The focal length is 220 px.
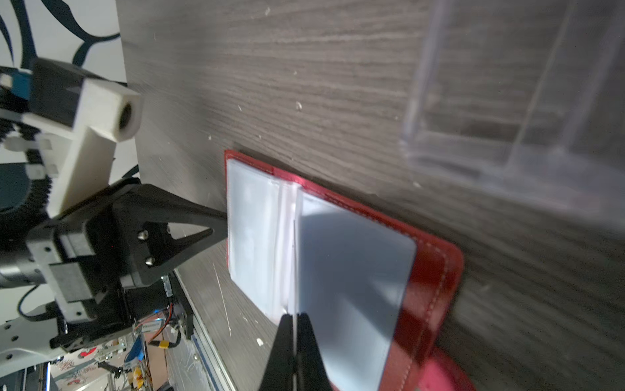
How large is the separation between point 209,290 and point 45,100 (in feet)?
0.735

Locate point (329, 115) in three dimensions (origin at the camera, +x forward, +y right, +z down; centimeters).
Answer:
(10.3, 0.7, -3.4)

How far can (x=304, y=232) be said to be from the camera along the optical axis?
119mm

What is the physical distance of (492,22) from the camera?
0.205 feet

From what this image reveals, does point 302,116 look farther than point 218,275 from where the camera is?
No

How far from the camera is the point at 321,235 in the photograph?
112 mm

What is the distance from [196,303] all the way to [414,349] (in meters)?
0.334

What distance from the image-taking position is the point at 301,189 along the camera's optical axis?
0.389ft

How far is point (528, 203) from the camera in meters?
0.064

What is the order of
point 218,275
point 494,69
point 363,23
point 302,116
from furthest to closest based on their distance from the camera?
point 218,275 > point 302,116 > point 363,23 > point 494,69

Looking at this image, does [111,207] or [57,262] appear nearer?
[57,262]

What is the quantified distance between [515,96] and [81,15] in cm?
68.2

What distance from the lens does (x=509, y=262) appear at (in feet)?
0.226

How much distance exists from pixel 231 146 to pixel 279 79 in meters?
0.072

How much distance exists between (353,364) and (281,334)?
5.0cm

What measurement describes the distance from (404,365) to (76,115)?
0.208 metres

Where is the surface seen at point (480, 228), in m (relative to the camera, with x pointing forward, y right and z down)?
(0.072, 0.052, 0.009)

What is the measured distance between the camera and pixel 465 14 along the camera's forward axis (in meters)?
0.066

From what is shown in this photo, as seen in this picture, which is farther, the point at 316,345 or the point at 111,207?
the point at 111,207

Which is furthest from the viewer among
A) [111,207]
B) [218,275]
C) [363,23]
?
[218,275]

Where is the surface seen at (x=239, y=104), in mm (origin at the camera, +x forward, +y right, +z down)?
(152, -51, -59)

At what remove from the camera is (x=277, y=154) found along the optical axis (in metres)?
0.132

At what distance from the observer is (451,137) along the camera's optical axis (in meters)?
0.073
